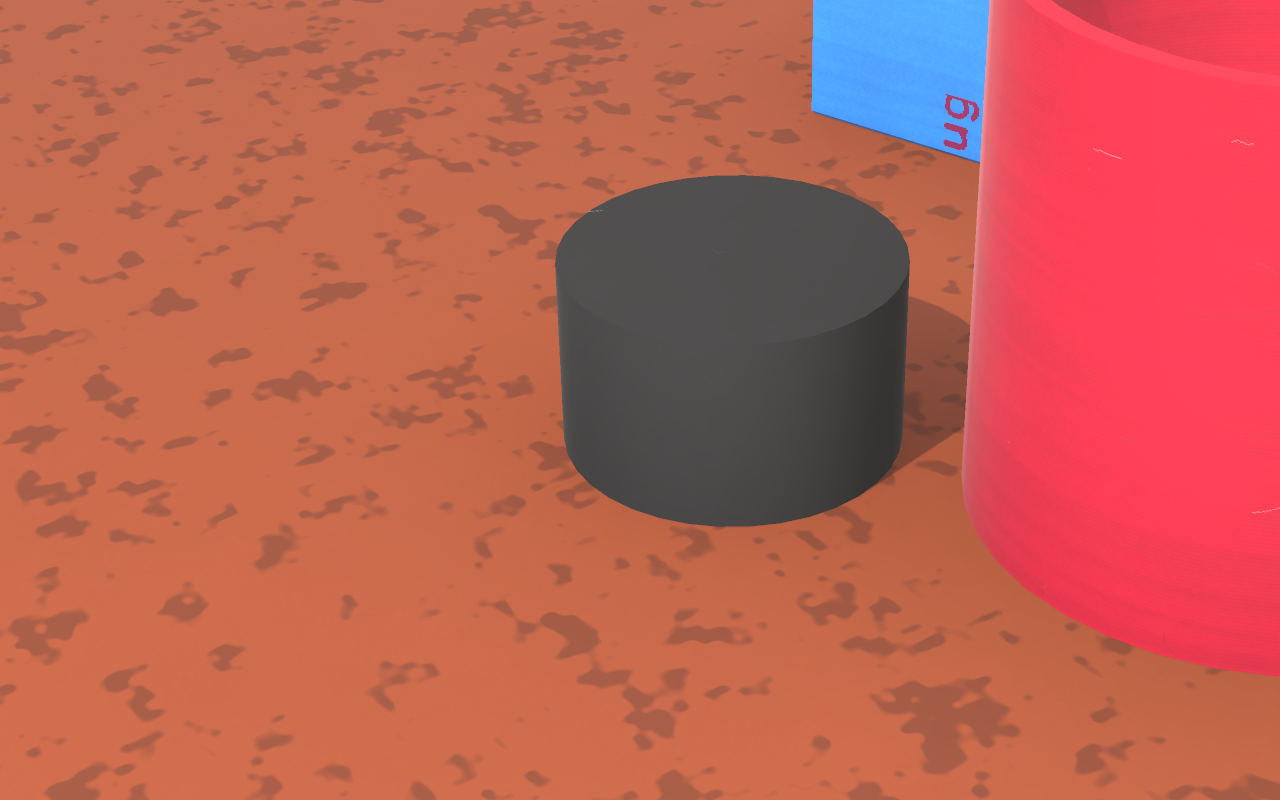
Straight-line distance, the surface at <1078, 741> to the cylinder near <732, 348>?
A) 39 centimetres
B) 12 centimetres
C) 7 centimetres
D) 22 centimetres
C
Would you say the surface at <934, 64> is behind the surface at <732, 504>, depth-wise, from the camera's view?
A) No
B) Yes
B
The surface at <398, 539> to the surface at <1069, 63>, how far?
A) 19 centimetres
B) 12 centimetres
B
dist the surface at <934, 64> to the surface at <1275, 293>?
A) 9 centimetres
B) 16 centimetres
C) 27 centimetres
D) 46 centimetres
B
